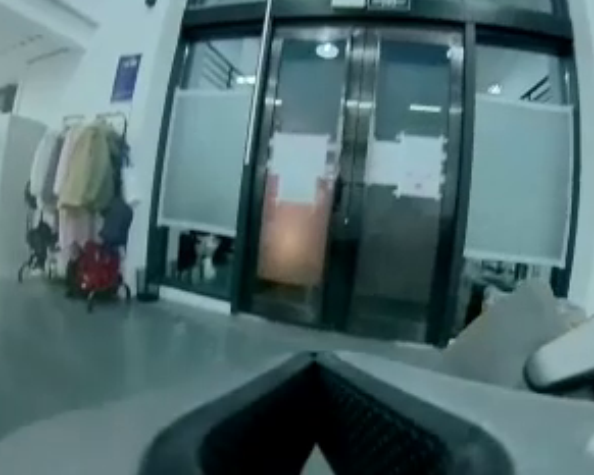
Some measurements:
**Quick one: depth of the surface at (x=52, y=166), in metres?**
Estimated at 2.11 m.

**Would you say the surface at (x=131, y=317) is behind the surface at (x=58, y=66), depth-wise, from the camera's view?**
no

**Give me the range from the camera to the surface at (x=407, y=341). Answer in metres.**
I'd say 2.18 m.

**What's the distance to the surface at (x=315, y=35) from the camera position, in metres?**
It's 2.13 m away.

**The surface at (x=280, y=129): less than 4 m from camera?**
yes

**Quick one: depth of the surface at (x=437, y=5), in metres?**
Close to 1.80 m.

